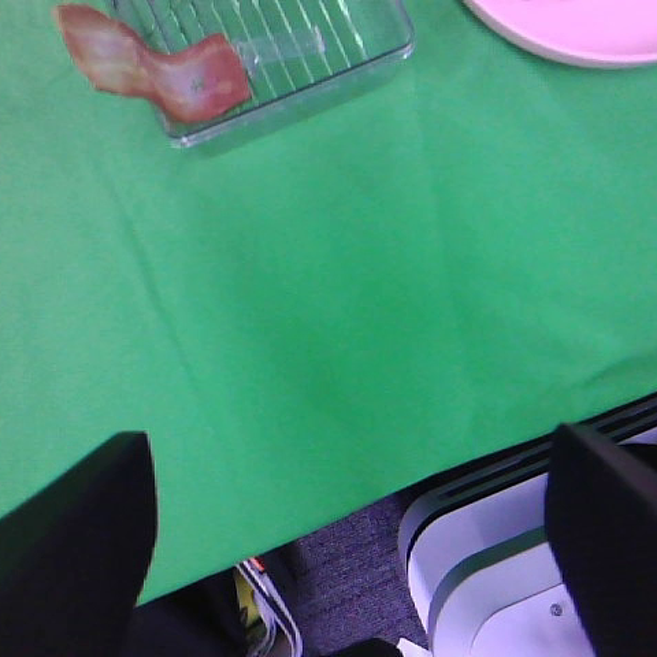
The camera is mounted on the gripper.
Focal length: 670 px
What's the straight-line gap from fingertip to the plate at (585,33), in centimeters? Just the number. 32.9
